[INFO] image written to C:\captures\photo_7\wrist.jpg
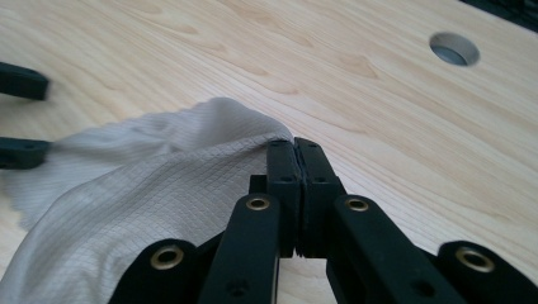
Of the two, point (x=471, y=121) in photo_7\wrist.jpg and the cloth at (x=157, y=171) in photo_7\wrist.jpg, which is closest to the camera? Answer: the cloth at (x=157, y=171) in photo_7\wrist.jpg
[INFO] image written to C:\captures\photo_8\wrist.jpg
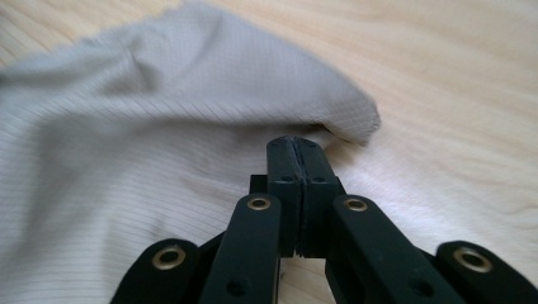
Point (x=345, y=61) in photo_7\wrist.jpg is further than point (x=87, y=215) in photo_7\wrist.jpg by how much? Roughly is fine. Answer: 93 mm
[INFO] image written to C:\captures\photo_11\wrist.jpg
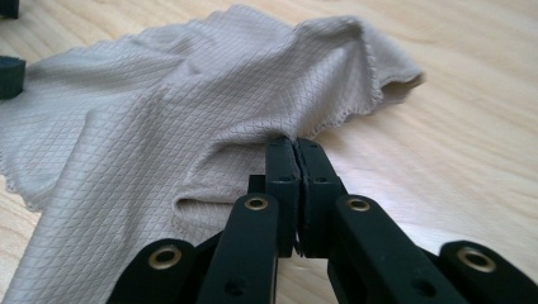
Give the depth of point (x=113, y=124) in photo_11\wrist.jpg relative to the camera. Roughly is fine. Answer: 100 mm
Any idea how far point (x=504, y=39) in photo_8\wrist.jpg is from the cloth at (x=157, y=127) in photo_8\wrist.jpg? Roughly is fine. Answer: 193 mm
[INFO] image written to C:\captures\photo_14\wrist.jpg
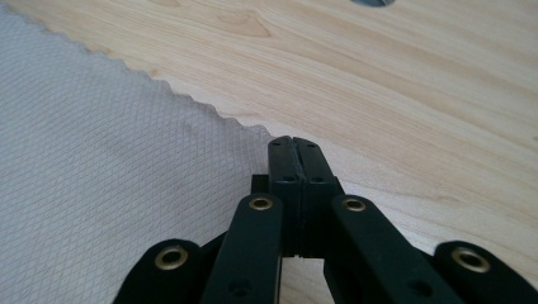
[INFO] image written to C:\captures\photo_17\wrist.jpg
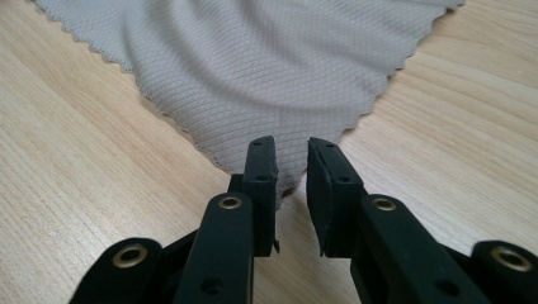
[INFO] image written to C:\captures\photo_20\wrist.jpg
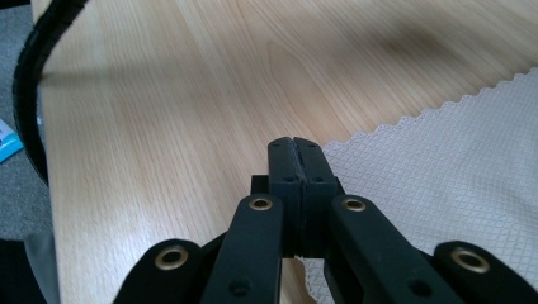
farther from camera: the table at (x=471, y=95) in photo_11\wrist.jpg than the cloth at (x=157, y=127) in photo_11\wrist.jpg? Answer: yep
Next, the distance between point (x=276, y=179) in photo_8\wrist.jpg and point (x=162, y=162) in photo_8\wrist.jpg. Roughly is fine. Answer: 62 mm
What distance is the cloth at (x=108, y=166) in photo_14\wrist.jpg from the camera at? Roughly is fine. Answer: 100 mm
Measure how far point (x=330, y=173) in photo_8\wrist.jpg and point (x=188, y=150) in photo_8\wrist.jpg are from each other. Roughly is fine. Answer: 65 mm
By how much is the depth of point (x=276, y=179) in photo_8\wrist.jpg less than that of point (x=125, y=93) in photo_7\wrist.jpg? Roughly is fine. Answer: 143 mm
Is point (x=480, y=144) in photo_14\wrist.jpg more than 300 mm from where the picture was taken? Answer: nope
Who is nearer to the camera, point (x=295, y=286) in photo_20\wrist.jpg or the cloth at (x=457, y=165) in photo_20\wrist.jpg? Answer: point (x=295, y=286) in photo_20\wrist.jpg
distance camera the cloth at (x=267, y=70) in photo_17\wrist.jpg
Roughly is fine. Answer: 150 mm
